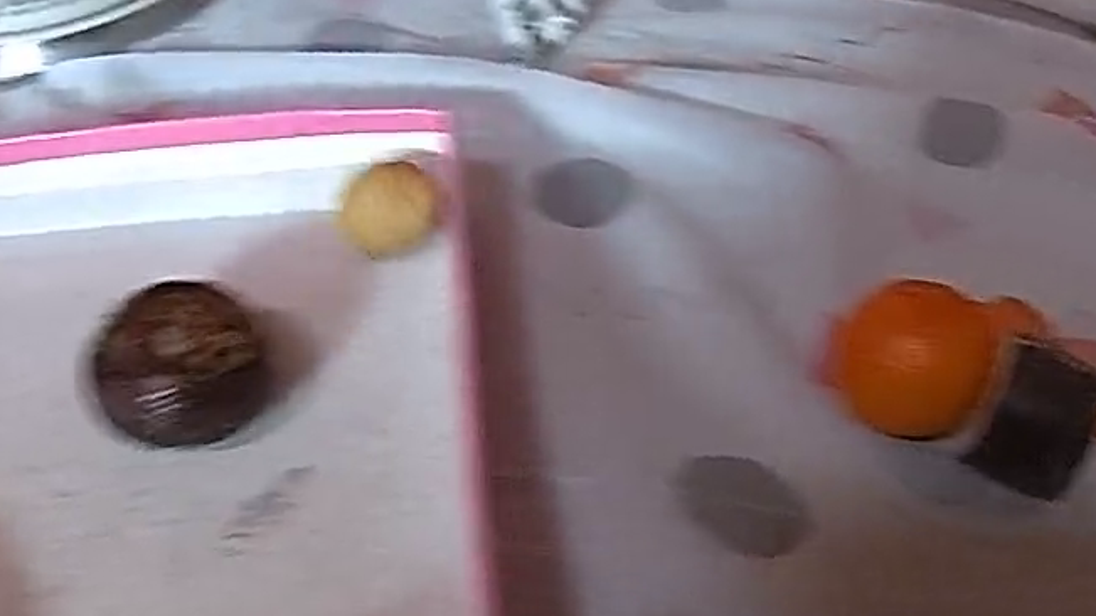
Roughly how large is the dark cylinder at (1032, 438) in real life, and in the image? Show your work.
Actual span ≈ 3.5 cm
Edges: (1010, 490), (1070, 353)
Span in the image = √((1070 − 1010)² + (490 − 353)²) = 150 px
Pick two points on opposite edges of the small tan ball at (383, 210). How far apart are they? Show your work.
Actual span ≈ 2.9 cm
Edges: (338, 222), (444, 195)
Span in the image = √((444 − 338)² + (222 − 195)²) = 109 px
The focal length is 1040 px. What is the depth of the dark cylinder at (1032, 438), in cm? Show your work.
Distance = focal length × actual span / span in the image = 1040 × 3.5 / 150 = 24.3 cm
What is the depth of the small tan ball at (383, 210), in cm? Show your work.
Distance = focal length × actual span / span in the image = 1040 × 2.9 / 109 = 27.7 cm
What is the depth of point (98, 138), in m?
0.249
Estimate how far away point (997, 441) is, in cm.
23.0
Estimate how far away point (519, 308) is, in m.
0.258
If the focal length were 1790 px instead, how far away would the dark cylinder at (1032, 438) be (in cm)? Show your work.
Distance = focal length × actual span / span in the image = 1790 × 3.5 / 150 = 41.8 cm
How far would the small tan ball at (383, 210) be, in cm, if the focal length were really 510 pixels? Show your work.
Distance = focal length × actual span / span in the image = 510 × 2.9 / 109 = 13.6 cm
